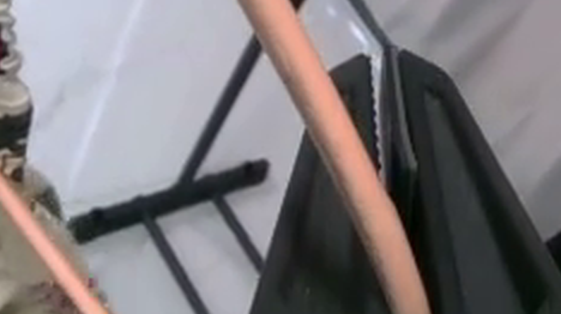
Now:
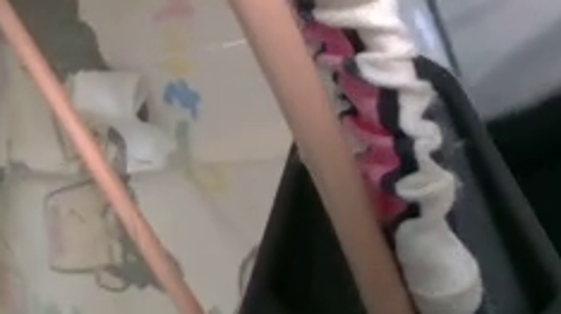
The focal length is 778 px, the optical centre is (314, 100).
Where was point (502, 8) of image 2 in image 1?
[527, 133]
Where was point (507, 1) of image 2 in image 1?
[529, 125]
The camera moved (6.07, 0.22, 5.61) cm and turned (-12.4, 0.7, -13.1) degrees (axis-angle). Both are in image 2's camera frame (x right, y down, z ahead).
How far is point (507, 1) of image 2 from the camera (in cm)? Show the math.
Match in image 1: (529, 125)
Lens distortion: small
With the camera's turn undone = (529, 125) rotated by (12.4, -0.7, 13.1) degrees = (529, 5)
Parallax in x = 529 - 507 = 22 px
Pixels from centre = 529 - 314 = 215 px
Depth = (focal length · move right - pixels from centre · move ahead) / parallax = (778 · 6.07 - 215 · 5.61) / 22 = (4722.46 - 1206.15) / 22 = 3516.31 / 22 = 159.8 cm
